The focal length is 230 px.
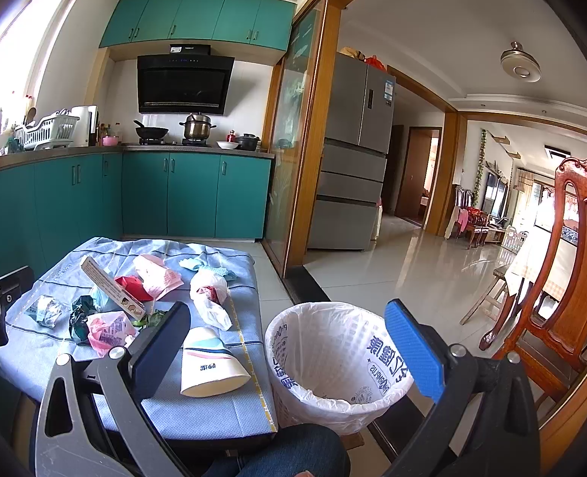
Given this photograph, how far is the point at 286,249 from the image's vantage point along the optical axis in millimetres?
1514

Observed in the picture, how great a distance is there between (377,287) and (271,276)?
0.789 metres

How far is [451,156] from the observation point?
10.781 feet

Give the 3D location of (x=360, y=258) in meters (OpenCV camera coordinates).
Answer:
(0.634, 0.186, 2.134)

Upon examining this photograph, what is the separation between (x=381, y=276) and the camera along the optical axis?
1.823 m

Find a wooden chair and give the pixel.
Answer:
(556, 294)

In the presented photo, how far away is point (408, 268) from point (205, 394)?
220.5cm

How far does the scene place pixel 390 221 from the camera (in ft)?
13.120

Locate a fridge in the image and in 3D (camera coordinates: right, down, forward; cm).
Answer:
(352, 154), at (51.0, -72.3, 186.6)

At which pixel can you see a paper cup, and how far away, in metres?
(212, 365), 0.235 metres

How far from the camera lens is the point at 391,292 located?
1.568m

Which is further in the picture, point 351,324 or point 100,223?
point 100,223

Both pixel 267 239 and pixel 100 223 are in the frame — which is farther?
pixel 267 239

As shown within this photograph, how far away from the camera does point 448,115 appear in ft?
10.454

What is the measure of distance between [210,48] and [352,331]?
2355mm

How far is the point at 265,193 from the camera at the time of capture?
192.5 centimetres

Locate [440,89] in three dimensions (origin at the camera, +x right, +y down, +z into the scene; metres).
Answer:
(2.356, -2.360, 2.569)

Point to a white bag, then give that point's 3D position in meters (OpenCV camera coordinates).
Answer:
(337,369), at (0.108, 0.319, 0.496)

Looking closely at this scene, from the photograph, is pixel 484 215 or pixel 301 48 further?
pixel 484 215

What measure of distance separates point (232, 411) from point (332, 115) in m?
1.949

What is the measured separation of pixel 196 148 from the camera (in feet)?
5.275
